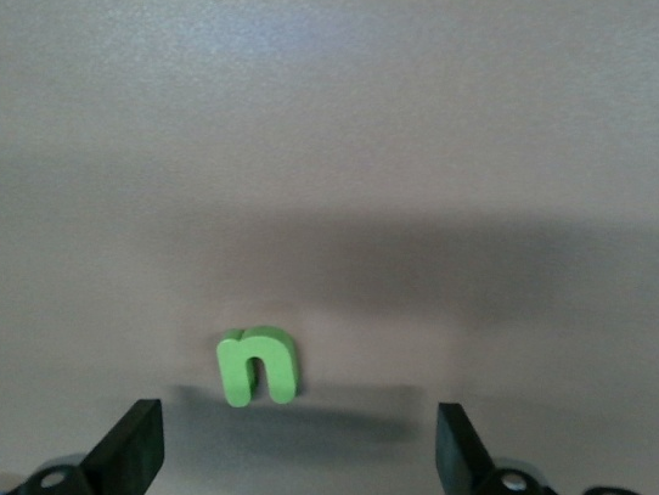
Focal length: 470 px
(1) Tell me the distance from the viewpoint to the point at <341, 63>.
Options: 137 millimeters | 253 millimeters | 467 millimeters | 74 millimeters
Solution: 137 millimeters
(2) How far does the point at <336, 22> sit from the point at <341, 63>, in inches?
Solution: 0.5 inches
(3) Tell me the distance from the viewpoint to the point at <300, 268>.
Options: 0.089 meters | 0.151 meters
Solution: 0.151 meters
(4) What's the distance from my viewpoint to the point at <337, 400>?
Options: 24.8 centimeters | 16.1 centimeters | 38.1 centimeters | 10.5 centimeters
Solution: 16.1 centimeters
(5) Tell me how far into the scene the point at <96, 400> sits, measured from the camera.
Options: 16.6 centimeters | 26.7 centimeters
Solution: 16.6 centimeters
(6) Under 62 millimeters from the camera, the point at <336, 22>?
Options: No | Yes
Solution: No
